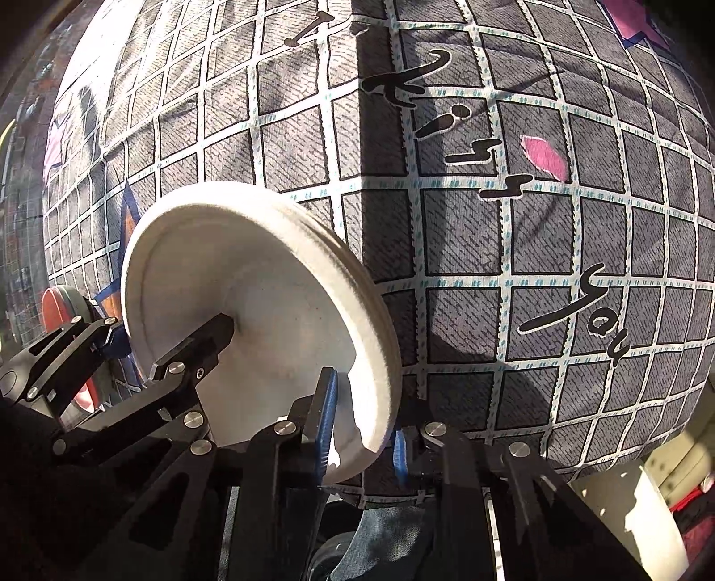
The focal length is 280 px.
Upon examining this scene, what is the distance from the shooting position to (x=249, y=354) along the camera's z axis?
138 millimetres

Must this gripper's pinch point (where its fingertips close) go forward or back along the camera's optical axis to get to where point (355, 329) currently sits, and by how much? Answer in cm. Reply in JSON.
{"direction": "back", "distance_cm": 5.5}

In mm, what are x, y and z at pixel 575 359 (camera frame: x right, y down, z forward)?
(111, 28, 109)

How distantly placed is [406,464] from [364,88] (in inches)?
5.15

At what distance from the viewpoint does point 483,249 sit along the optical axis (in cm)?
10.5

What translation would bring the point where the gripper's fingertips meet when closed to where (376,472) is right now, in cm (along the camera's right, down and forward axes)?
(0.8, 5.9, 0.9)

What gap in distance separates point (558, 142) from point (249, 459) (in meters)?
0.164

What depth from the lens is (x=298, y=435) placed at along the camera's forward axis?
0.076 metres

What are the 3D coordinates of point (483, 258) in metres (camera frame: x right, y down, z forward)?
(0.052, -0.019, 0.106)

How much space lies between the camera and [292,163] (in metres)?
0.106

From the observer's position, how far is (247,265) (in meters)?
0.122

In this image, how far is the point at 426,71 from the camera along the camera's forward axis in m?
0.084

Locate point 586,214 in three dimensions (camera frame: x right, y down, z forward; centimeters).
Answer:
(10.3, -4.1, 9.0)

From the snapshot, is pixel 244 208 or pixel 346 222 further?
pixel 346 222

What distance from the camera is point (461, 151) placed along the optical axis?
3.75 inches

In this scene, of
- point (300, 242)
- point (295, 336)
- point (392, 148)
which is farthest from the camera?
point (295, 336)

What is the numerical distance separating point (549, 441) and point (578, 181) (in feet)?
0.472

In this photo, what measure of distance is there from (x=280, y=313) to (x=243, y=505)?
0.092m

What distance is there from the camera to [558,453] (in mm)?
121

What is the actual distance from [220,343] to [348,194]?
0.091 metres

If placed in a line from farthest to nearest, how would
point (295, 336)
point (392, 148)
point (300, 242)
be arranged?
point (295, 336) > point (392, 148) > point (300, 242)

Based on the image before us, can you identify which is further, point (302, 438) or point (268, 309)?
point (268, 309)

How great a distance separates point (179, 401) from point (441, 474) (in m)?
0.093

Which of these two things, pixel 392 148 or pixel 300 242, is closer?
pixel 300 242

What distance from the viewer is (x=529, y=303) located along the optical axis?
107mm

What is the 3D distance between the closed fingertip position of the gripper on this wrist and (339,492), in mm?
86

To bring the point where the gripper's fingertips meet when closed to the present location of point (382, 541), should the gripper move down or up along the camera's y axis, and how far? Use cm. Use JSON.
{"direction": "down", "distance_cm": 19.0}
